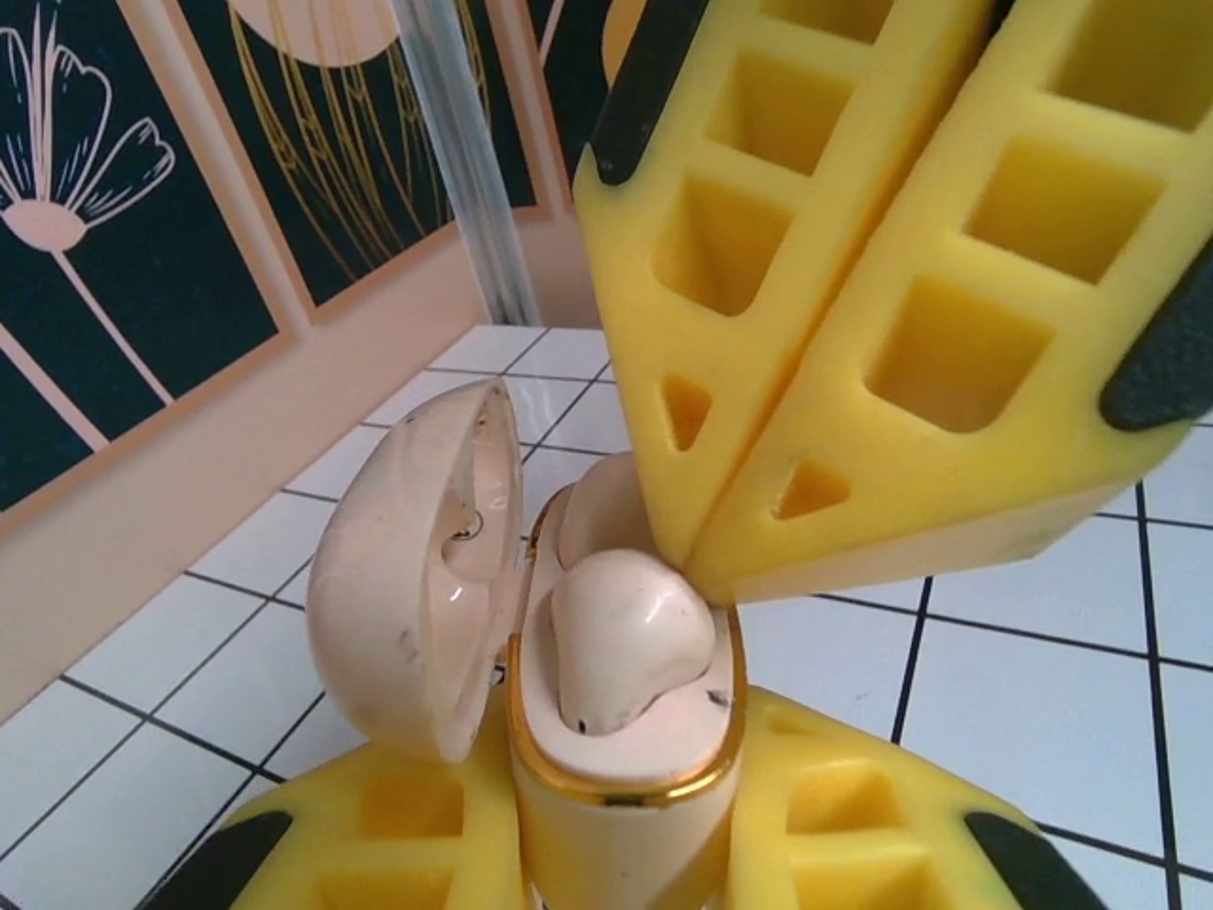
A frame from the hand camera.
To push the small pale earbud at 633,630 away from the lid, should I put my hand on the left or right side of the small pale earbud at 633,630, as seen from the camera? Answer: left
Which side of the small pale earbud at 633,630 is the lid not on, right or left? Answer: right
